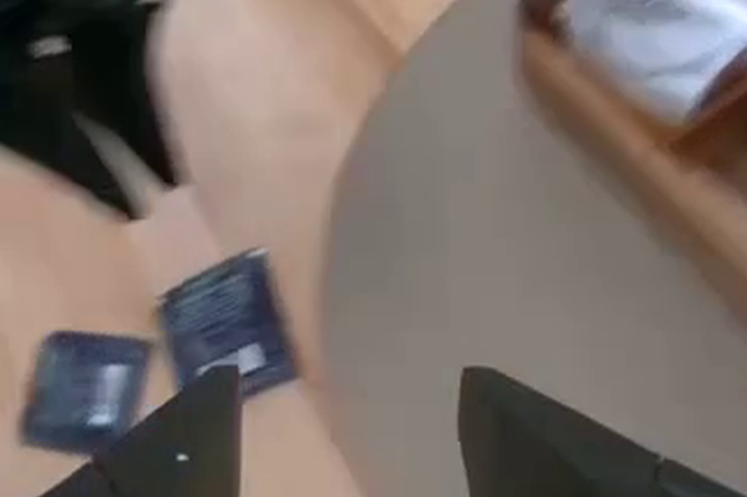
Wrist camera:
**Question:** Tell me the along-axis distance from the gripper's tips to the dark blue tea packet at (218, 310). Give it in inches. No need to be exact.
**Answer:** Looks like 10 in.

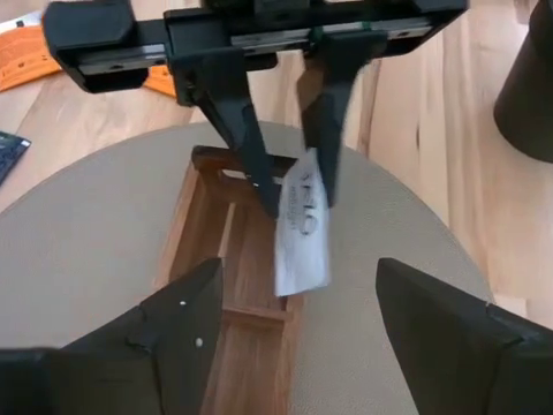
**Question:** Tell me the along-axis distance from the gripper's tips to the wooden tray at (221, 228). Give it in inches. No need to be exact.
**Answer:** Looks like 5 in.

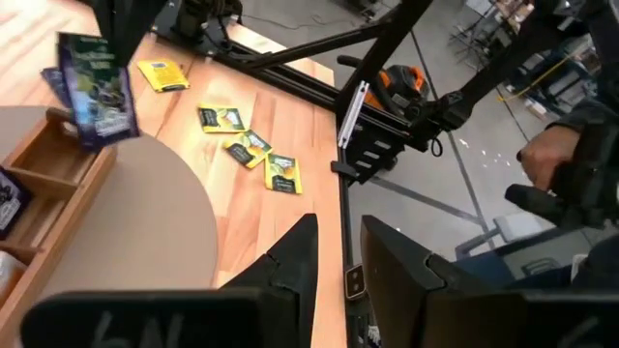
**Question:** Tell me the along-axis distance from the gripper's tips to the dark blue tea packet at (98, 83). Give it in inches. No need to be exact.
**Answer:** Looks like 5 in.

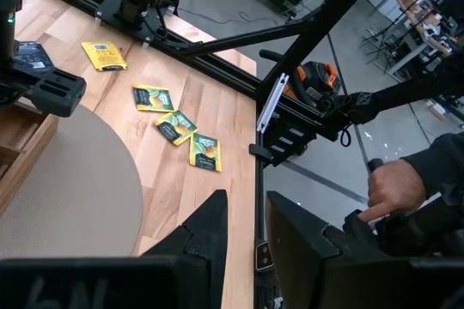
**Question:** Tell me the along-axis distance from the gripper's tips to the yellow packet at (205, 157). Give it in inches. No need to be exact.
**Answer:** Looks like 16 in.

